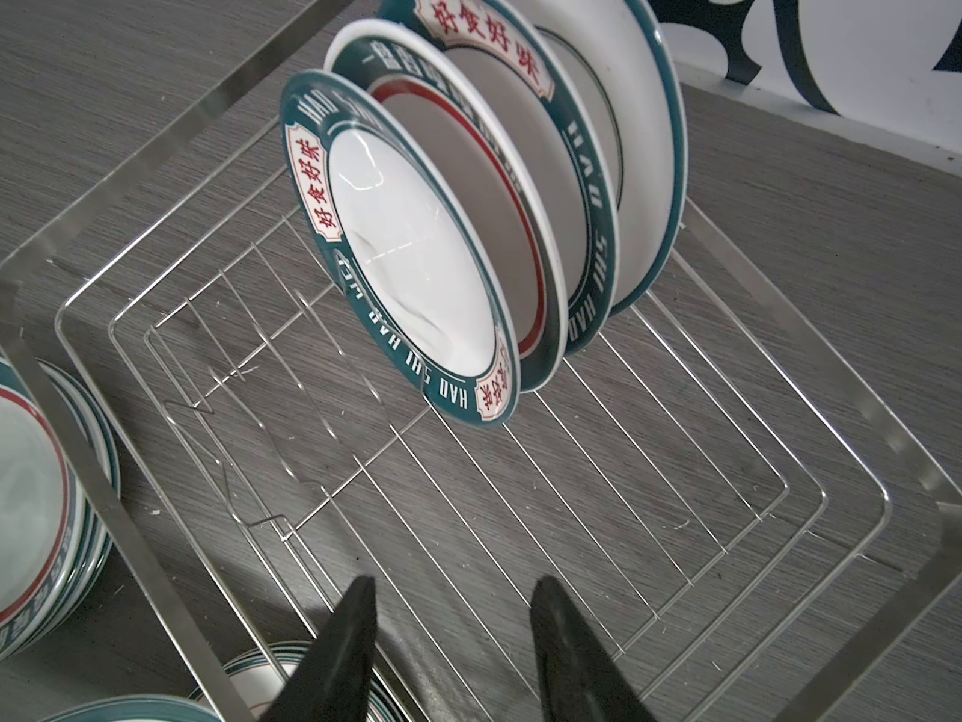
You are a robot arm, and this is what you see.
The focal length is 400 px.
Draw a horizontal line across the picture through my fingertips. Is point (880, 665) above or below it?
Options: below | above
below
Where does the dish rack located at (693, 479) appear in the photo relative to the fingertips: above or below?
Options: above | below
above
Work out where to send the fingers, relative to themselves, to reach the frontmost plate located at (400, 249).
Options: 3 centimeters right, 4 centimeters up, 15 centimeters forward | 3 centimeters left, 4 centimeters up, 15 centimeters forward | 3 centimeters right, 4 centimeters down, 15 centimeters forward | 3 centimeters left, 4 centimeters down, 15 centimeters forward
3 centimeters left, 4 centimeters up, 15 centimeters forward
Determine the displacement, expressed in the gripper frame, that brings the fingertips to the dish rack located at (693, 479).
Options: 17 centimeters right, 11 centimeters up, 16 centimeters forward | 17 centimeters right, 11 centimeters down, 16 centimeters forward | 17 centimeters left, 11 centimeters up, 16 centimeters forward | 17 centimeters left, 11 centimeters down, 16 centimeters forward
17 centimeters right, 11 centimeters down, 16 centimeters forward
